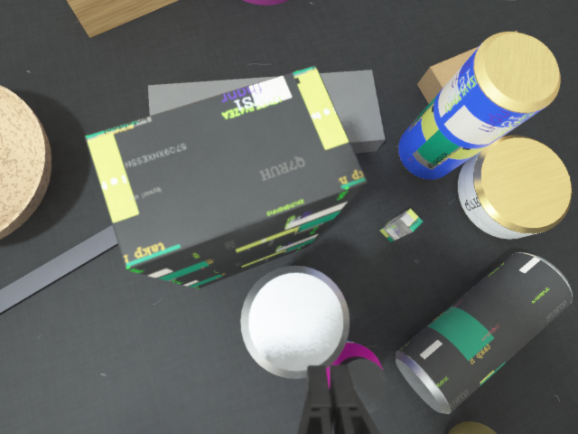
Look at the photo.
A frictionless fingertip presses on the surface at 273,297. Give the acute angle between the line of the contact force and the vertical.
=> About 0°.
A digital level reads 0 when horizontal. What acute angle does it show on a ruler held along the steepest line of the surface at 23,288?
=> About 0°.
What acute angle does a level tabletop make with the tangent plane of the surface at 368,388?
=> About 0°.
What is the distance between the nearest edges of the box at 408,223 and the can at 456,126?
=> About 1.9 inches.
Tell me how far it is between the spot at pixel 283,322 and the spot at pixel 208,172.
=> About 3.2 inches.
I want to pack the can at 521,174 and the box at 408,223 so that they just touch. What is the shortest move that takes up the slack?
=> About 2.4 inches.
